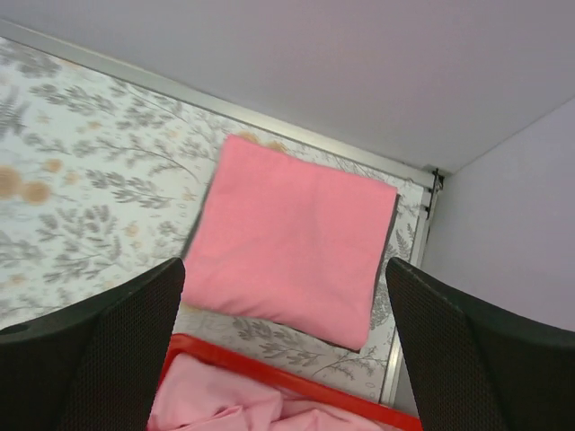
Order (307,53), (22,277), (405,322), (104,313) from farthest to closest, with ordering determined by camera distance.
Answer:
(22,277) > (307,53) > (405,322) > (104,313)

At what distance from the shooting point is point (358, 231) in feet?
1.393

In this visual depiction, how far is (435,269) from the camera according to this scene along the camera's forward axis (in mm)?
461

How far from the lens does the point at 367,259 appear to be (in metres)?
0.418

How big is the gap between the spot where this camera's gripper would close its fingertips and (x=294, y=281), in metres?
0.252

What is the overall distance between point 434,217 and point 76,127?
0.496 meters

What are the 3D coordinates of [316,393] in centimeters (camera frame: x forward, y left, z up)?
(33.3, -2.7, -16.5)

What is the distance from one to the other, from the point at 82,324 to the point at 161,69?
46.3 cm

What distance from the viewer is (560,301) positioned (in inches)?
10.58

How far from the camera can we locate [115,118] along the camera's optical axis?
1.478ft

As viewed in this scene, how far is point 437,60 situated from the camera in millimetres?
323

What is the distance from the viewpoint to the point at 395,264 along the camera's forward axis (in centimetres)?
13.9

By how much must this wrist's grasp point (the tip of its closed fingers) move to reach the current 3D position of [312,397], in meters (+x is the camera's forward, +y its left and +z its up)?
(0.198, -0.025, -0.157)

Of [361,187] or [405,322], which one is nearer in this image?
[405,322]

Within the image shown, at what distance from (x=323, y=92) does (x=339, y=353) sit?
1.009 feet

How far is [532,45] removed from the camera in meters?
0.281

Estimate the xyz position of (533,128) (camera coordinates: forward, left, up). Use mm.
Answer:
(363, -255, 94)

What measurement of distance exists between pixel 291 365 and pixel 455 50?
0.360 meters

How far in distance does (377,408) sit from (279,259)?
17.9 centimetres

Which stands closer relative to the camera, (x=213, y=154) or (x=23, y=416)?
(x=23, y=416)

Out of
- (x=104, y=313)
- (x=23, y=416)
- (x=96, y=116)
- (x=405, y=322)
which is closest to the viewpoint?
(x=23, y=416)

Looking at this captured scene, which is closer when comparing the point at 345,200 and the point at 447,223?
the point at 345,200

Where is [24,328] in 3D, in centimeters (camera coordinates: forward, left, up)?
(7.5, 5.7, -2.4)

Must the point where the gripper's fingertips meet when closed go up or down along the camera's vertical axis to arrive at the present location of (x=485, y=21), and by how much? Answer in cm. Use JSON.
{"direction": "up", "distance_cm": 17.4}

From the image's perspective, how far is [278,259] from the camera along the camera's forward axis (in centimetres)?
40.5

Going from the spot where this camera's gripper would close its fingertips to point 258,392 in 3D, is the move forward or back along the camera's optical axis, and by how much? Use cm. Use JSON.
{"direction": "forward", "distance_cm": 18.4}

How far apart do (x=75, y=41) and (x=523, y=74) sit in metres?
0.524
